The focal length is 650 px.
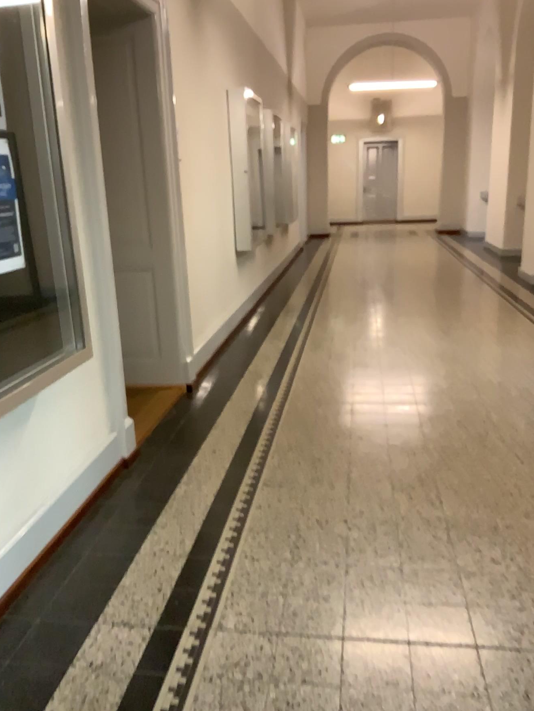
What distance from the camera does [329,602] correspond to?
2182mm

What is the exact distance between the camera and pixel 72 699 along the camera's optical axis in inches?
71.0

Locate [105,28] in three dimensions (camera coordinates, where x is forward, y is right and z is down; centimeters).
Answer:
(389, -96, -195)

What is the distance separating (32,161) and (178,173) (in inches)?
81.5

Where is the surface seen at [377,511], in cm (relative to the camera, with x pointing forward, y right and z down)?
(278, 47, 67)

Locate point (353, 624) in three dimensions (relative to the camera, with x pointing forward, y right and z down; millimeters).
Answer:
(2075, 277, 859)

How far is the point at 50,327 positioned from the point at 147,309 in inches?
76.7

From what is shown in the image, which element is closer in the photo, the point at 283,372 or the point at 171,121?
the point at 171,121

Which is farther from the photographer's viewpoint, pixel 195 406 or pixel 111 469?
pixel 195 406

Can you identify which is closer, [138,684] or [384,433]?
[138,684]

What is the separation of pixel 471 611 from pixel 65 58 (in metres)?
2.58

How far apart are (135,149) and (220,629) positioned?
3060 mm

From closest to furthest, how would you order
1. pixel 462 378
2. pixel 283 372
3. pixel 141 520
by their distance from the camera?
pixel 141 520
pixel 462 378
pixel 283 372

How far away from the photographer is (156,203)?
4.20m

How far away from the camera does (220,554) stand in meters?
2.50

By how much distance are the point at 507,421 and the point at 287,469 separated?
1395mm

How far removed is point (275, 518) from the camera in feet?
9.06

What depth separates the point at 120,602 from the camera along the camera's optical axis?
2.22 meters

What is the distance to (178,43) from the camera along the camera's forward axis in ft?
14.5

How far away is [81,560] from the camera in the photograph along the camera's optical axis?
247cm

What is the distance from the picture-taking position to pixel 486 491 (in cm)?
294

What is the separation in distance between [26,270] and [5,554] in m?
0.98

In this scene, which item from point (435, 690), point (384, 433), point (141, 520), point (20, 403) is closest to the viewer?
point (435, 690)
